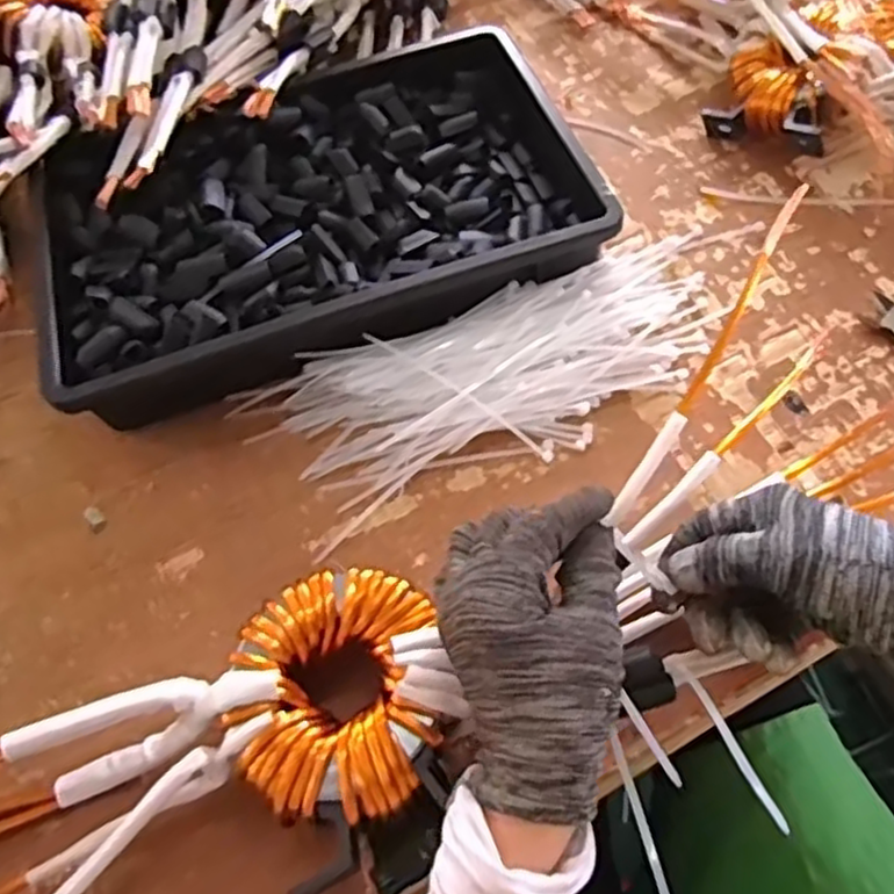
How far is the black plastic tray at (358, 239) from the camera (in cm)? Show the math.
Edge pixels: (39, 389), (614, 195)
Actual span ~ 44.8 cm
Apparent span = sqrt((614 - 39)**2 + (389 - 195)**2) = 607 px
Focal length ~ 810 px
Depth = focal length * actual span / apparent span = 810 * 44.8 / 607 = 59.8 cm
